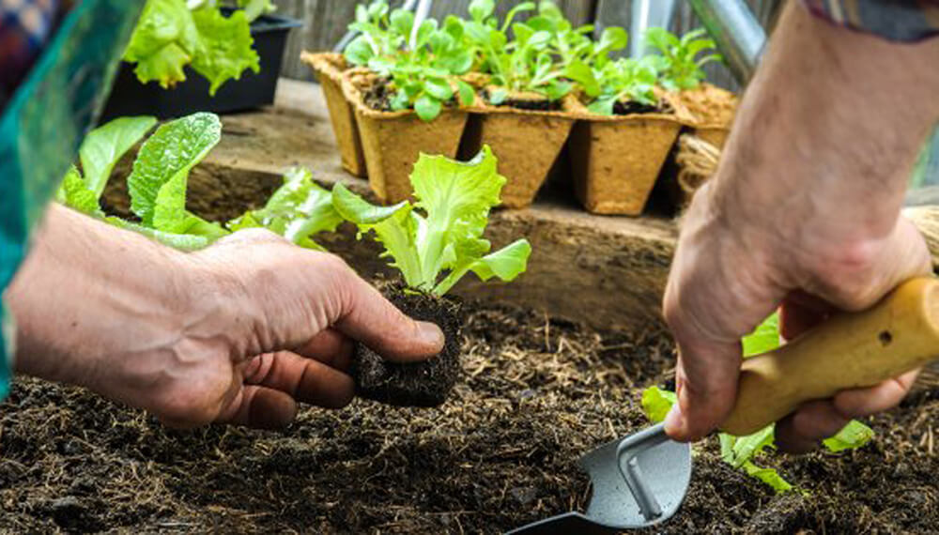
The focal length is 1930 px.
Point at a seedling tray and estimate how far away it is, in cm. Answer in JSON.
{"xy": [199, 86], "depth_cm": 130.3}
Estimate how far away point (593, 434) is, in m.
0.975
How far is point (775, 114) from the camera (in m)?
0.683
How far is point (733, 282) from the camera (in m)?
0.710
